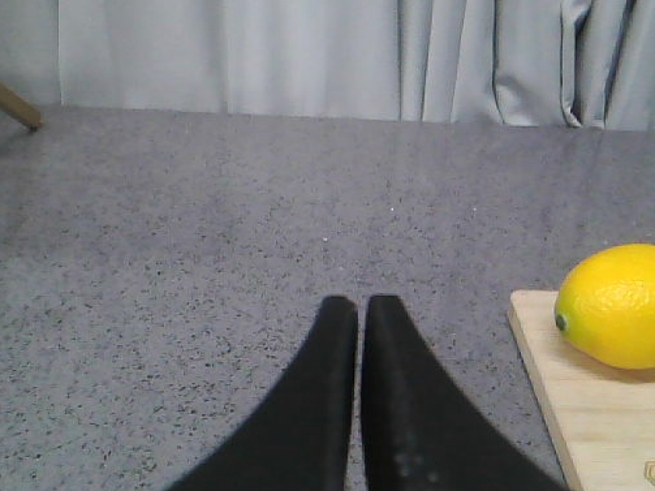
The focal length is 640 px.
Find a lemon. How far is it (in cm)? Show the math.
Pixel: (636, 302)
Opposite edges: (633, 244), (633, 367)
Size in the image = 367 - 244 = 123 px
Actual size ≈ 6.6 cm
Depth = focal length * actual size / size in the image = 640 * 6.6 / 123 = 34.3 cm
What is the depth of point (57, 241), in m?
0.479
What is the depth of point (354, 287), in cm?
44.6
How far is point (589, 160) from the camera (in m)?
0.653
